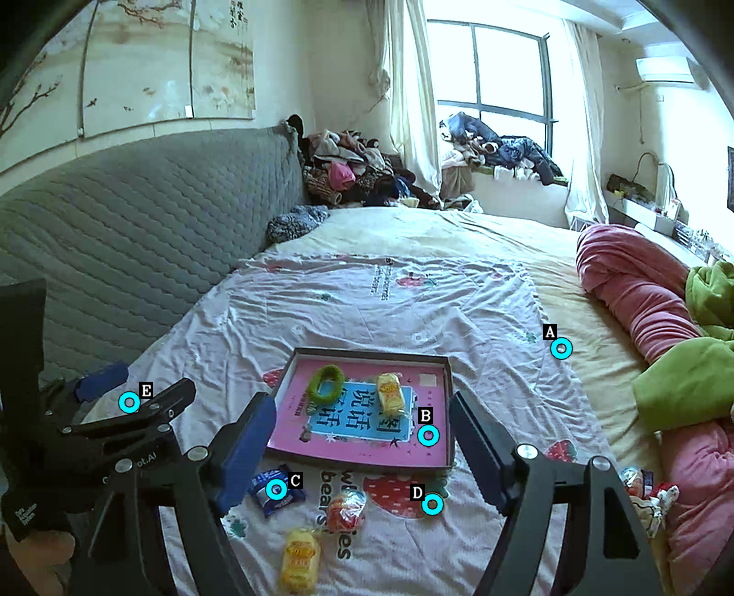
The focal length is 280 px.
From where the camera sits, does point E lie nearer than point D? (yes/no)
no
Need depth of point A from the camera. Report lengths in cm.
~53.7 cm
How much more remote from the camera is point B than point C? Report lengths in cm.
~8.2 cm
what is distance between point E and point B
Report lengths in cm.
~61.4 cm
